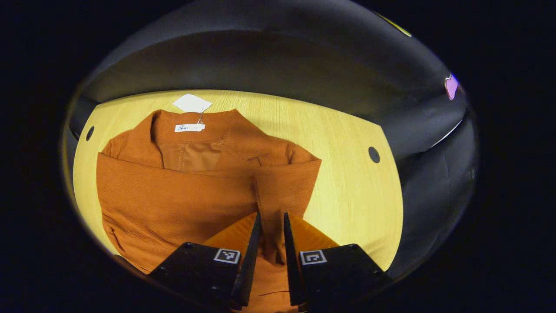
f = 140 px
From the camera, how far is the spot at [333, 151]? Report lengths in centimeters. 28.3
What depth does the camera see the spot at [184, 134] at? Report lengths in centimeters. 19.8
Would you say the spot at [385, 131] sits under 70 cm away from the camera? yes
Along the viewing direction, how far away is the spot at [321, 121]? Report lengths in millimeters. 308
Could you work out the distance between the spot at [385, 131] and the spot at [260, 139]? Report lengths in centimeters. 48.2
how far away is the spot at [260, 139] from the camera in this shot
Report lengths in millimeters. 228
